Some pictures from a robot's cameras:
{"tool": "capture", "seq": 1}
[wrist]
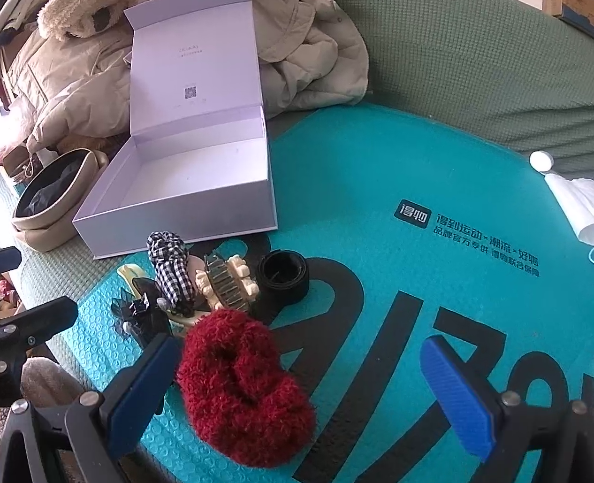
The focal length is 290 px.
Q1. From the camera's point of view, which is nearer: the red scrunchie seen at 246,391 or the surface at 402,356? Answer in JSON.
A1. {"answer": "red scrunchie seen at 246,391"}

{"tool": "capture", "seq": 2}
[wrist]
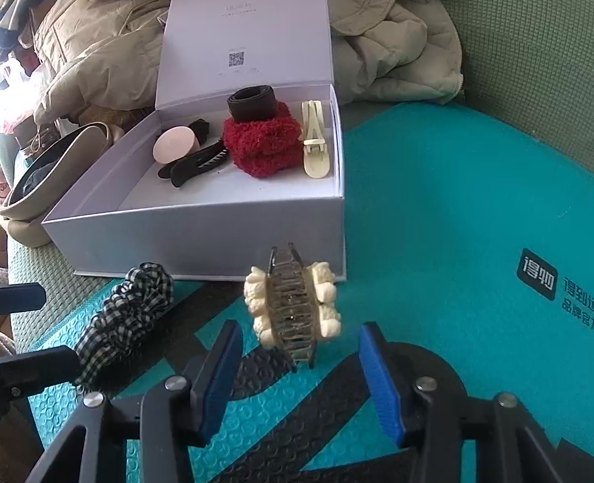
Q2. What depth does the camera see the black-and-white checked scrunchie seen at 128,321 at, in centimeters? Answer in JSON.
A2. {"answer_cm": 13.7}

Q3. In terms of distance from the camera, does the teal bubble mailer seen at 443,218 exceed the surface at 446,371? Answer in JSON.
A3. {"answer": true}

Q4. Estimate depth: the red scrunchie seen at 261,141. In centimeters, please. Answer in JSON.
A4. {"answer_cm": 22.6}

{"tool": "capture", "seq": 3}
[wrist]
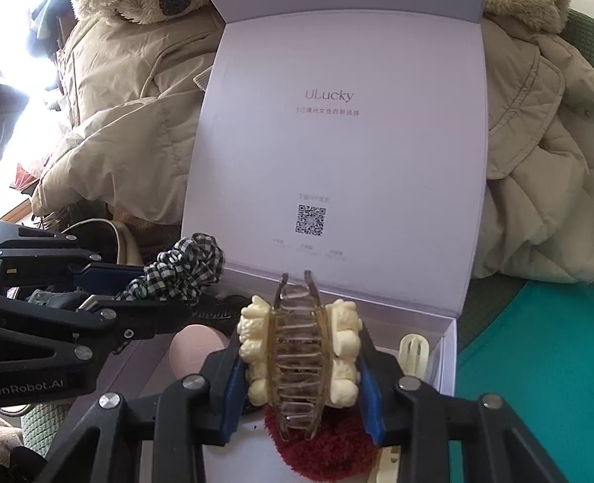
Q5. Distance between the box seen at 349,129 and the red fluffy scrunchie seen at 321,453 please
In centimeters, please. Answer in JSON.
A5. {"answer_cm": 19.9}

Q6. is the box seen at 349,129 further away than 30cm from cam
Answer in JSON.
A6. {"answer": false}

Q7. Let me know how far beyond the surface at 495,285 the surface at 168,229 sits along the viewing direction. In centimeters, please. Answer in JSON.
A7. {"answer_cm": 5.8}

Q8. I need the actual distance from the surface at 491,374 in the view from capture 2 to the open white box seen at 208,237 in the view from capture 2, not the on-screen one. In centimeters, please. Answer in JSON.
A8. {"answer_cm": 17.8}

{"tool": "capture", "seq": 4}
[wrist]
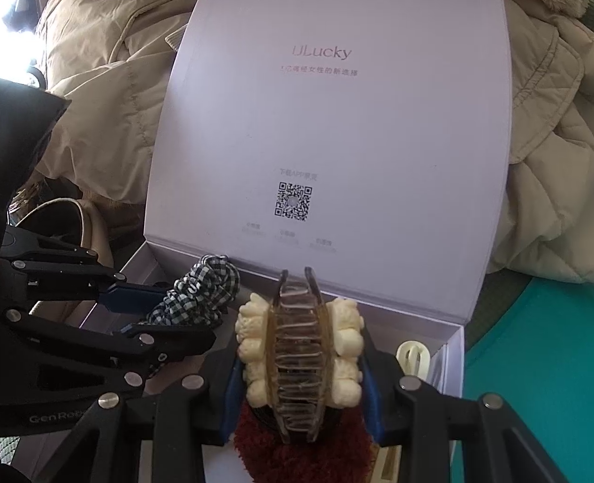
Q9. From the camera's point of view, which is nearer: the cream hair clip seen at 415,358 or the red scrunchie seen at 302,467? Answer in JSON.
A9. {"answer": "red scrunchie"}

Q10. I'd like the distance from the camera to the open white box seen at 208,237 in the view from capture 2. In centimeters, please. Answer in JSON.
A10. {"answer_cm": 15.5}

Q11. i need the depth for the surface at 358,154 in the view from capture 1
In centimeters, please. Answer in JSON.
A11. {"answer_cm": 40.1}

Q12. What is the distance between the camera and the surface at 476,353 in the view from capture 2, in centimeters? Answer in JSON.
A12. {"answer_cm": 13.2}

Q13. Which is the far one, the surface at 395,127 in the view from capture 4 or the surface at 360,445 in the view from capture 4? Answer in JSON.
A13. {"answer": "surface at 395,127 in the view from capture 4"}

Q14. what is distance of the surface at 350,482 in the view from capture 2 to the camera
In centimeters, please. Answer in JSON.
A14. {"answer_cm": 9.6}

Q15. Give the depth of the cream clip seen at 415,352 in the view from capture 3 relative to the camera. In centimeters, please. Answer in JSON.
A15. {"answer_cm": 17.1}

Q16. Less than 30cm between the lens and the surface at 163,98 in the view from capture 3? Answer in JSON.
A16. {"answer": true}

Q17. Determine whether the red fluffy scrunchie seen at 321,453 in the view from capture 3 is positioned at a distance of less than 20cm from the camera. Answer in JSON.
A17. {"answer": true}

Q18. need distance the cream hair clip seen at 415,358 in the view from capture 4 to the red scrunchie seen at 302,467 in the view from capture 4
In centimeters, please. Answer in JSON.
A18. {"answer_cm": 8.6}

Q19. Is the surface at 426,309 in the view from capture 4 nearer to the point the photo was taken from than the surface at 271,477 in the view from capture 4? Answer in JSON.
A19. {"answer": false}

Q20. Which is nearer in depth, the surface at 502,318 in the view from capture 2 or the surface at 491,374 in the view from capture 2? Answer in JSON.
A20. {"answer": "surface at 491,374 in the view from capture 2"}

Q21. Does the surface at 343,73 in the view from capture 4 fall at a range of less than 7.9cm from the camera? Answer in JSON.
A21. {"answer": false}

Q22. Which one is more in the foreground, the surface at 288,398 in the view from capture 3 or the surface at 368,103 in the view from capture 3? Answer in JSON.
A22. {"answer": "surface at 288,398 in the view from capture 3"}

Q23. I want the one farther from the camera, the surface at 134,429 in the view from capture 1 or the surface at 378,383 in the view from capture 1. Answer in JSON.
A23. {"answer": "surface at 378,383 in the view from capture 1"}

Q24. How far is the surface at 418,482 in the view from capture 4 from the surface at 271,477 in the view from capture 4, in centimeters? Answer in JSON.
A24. {"answer_cm": 9.5}

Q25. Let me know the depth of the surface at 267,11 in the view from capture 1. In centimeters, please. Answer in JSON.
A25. {"answer_cm": 46.4}

